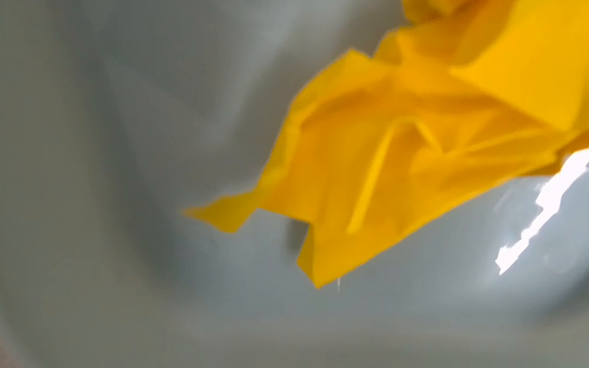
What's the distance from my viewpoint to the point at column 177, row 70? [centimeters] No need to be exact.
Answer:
It's about 9 cm away.
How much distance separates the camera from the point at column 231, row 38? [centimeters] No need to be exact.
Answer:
Roughly 8 cm.
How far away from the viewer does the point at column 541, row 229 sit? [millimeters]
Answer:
The camera is 78 mm from the point at column 541, row 229.
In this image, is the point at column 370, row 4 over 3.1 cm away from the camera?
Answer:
Yes.
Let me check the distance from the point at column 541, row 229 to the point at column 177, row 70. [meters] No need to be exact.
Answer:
Best guess: 0.08 m.
